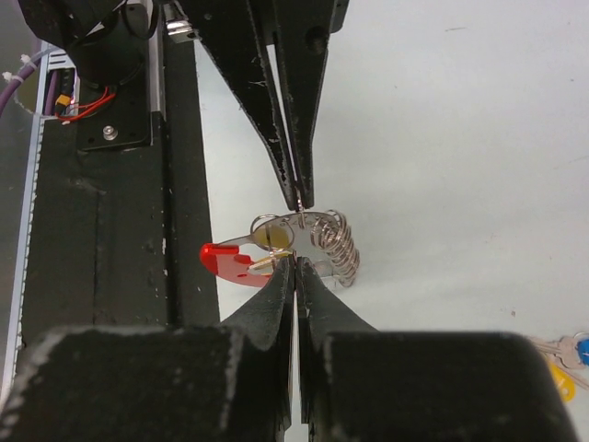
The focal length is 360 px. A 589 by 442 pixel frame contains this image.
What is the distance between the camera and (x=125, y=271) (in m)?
0.31

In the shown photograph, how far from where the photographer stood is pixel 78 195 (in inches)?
13.25

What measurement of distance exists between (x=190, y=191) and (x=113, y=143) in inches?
3.62

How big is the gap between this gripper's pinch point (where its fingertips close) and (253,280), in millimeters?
102

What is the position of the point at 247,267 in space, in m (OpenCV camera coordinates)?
(-0.032, 0.027, 0.222)

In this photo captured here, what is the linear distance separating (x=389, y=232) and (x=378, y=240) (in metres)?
0.01

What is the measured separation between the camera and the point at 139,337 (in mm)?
34

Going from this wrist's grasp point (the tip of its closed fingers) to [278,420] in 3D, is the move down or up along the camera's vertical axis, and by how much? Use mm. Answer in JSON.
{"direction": "down", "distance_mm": 22}

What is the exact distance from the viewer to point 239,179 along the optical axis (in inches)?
13.77

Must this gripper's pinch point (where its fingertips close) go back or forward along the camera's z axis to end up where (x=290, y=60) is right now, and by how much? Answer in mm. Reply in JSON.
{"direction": "back", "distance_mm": 31}

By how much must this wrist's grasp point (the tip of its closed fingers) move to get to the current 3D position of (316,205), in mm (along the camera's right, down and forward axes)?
(17, -34, 190)

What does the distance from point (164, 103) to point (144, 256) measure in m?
0.18

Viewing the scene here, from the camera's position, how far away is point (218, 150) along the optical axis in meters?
0.36

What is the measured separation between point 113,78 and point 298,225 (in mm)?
306

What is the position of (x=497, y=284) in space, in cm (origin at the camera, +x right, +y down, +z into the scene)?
(17.4, 5.4, 31.3)

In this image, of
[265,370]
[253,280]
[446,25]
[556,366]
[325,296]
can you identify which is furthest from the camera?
[446,25]

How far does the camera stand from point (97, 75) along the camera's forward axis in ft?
1.17

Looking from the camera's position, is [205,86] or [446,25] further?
[446,25]

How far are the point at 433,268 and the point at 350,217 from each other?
0.09m

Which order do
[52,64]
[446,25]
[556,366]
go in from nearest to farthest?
[556,366]
[52,64]
[446,25]

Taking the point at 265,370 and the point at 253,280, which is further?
the point at 253,280

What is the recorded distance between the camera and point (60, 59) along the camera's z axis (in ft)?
1.32

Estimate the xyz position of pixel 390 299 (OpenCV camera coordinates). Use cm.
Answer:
(7.8, 6.5, 30.7)

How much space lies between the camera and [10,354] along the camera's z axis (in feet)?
0.93

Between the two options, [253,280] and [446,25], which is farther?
[446,25]

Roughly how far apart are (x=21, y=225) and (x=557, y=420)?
0.41m

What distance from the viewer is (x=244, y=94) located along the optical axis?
12.6 centimetres
